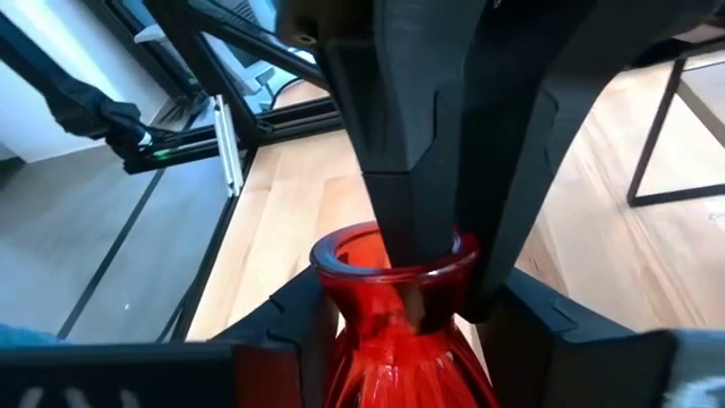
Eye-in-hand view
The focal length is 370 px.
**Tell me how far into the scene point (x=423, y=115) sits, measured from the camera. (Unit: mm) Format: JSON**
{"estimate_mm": 66}

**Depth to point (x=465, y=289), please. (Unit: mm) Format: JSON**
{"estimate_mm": 81}

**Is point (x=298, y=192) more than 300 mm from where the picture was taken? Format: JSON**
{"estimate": true}

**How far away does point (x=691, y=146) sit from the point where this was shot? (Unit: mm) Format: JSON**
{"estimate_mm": 378}

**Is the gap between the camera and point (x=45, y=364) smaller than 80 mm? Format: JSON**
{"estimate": true}

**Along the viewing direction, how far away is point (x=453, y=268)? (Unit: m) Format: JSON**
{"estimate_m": 0.074}

